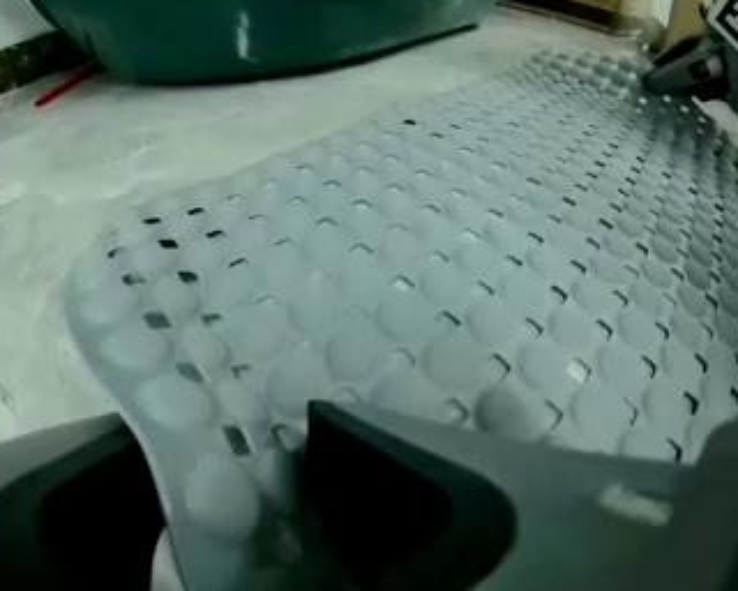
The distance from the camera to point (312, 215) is 0.193 meters.
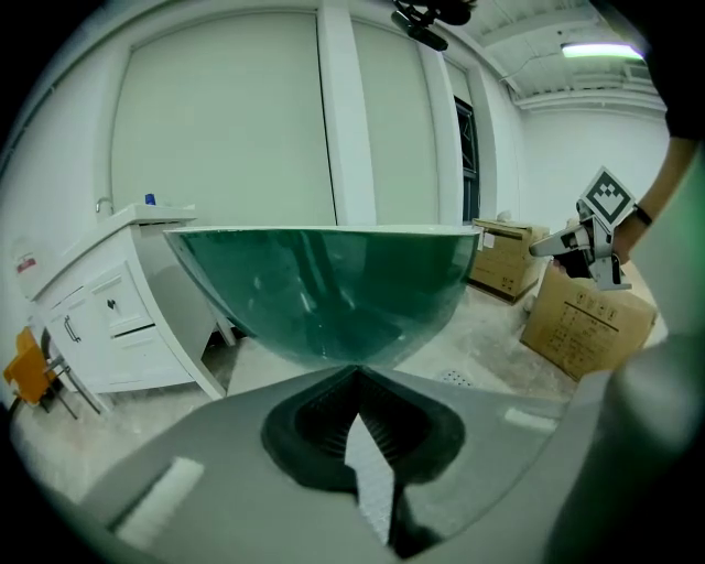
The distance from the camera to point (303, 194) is 0.974 meters.
